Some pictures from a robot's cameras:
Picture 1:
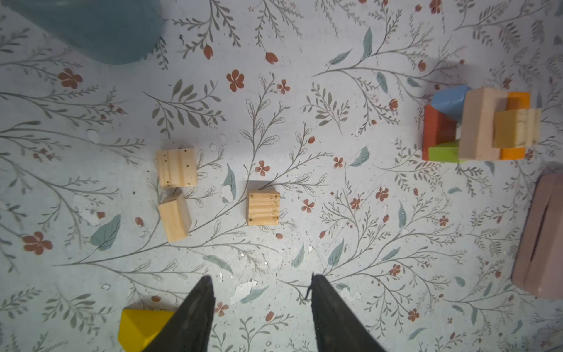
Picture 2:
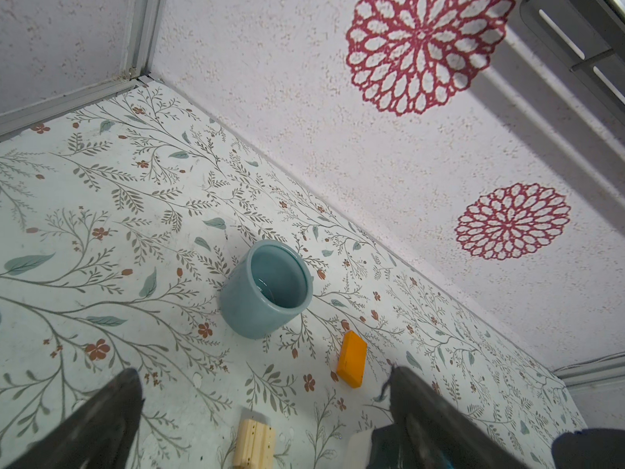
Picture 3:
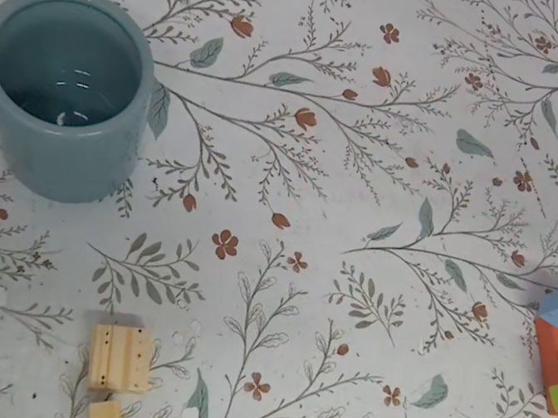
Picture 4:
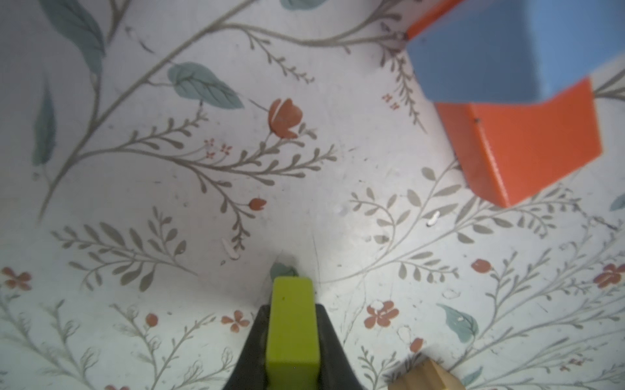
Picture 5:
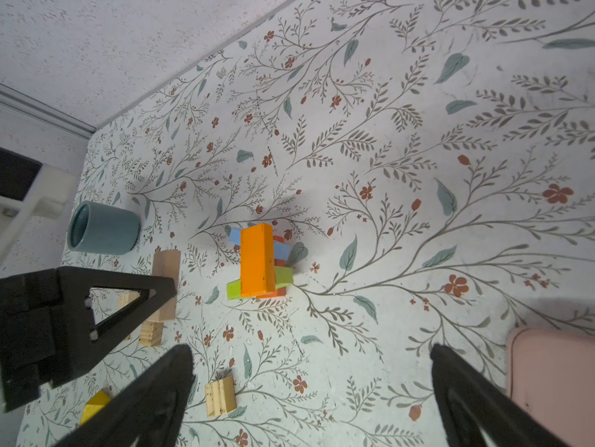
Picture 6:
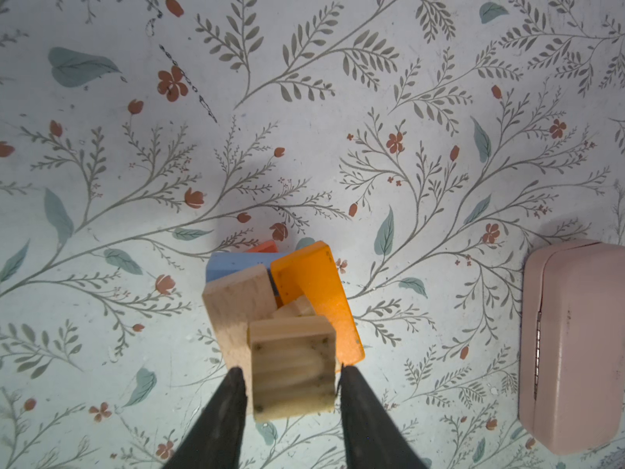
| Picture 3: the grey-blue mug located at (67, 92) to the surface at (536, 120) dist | 13.8 inches |
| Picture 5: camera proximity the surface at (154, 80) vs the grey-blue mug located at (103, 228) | the grey-blue mug located at (103, 228) |
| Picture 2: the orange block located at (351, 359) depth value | 13.1 inches |
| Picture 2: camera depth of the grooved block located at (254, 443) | 8.4 inches |
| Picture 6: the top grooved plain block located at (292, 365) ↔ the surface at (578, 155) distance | 10.9 inches |
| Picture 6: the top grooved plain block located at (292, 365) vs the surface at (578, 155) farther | the surface at (578, 155) |
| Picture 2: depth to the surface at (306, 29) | 16.4 inches |
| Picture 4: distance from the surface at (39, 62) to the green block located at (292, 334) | 4.3 inches |
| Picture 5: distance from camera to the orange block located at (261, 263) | 8.6 inches |
